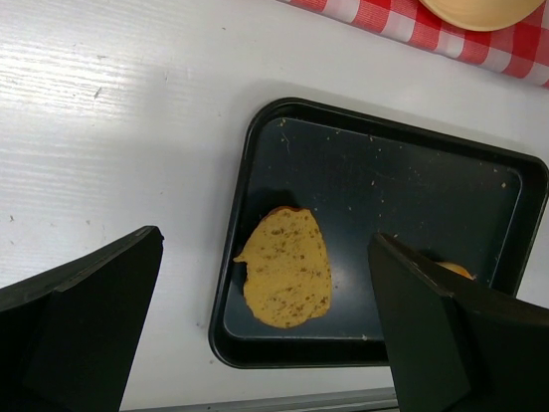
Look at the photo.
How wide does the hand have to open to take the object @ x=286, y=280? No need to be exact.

around 7 centimeters

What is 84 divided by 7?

84 divided by 7 is 12.

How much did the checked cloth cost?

Can't tell from the photo.

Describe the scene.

A dark rectangular tray sits on a white surface, holding a flat, speckled tan piece of what looks like food and another item mostly hidden by a gripper finger. A checked cloth and part of a round, pale yellow object are at the top right. Two dark gripper fingers reach in from the bottom corners.

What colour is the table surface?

The table surface is white.

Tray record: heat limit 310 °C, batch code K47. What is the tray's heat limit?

310 °C.

